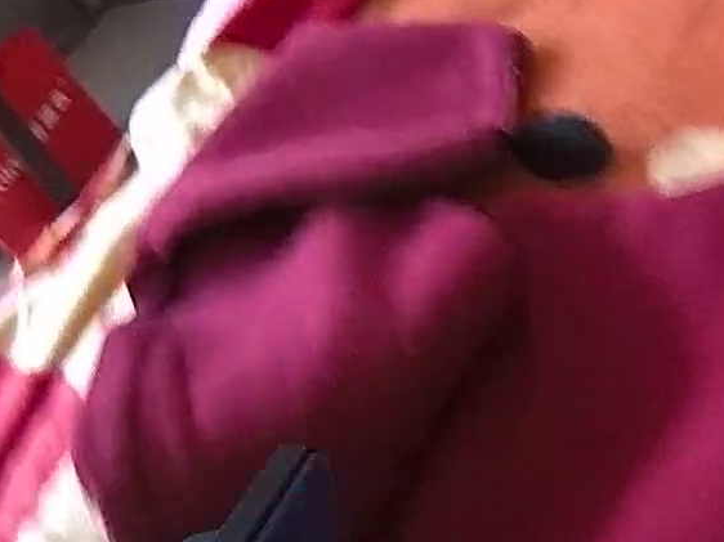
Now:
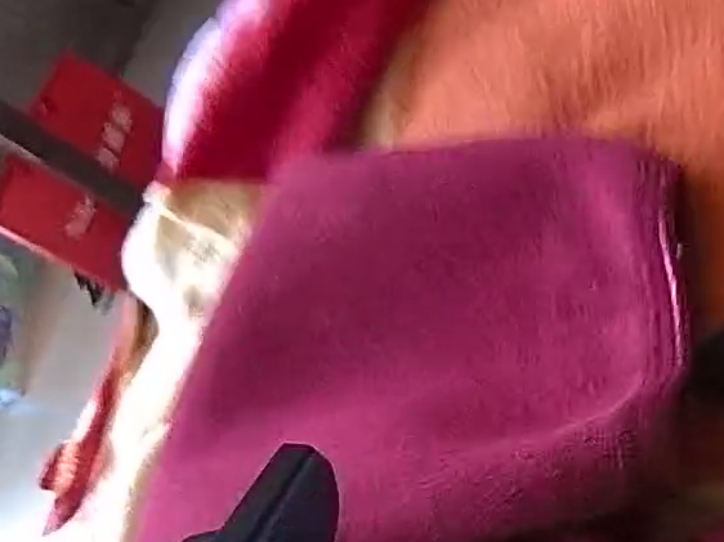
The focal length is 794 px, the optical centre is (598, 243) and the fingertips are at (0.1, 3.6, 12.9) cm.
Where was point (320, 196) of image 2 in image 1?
[326, 46]
